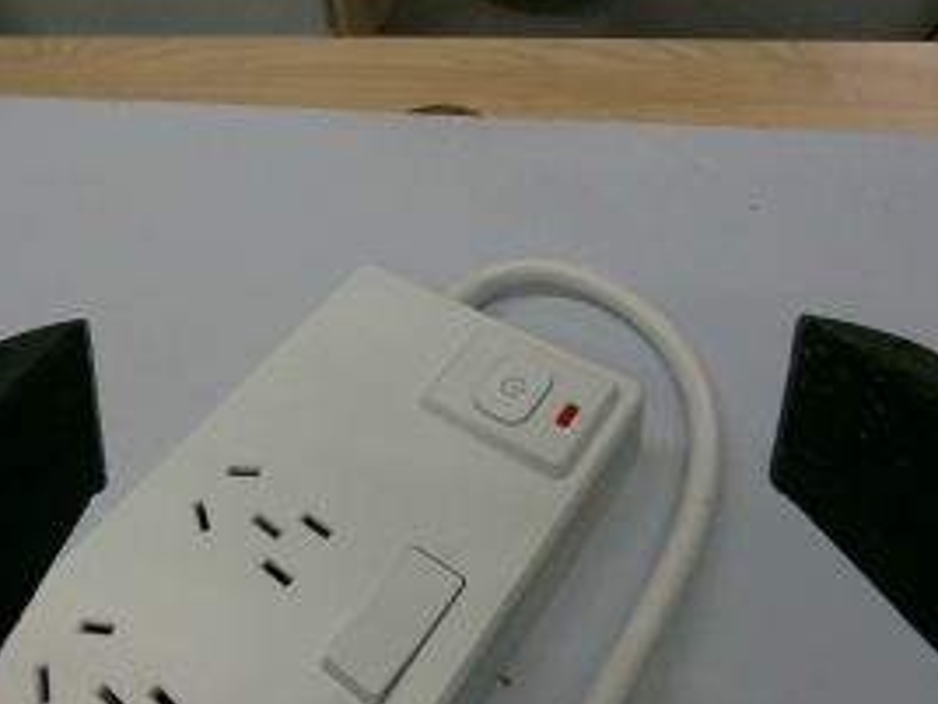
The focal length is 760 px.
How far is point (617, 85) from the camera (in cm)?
33.1
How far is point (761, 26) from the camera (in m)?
1.352
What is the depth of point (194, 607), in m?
0.155
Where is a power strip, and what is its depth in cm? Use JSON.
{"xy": [316, 576], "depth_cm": 15.6}
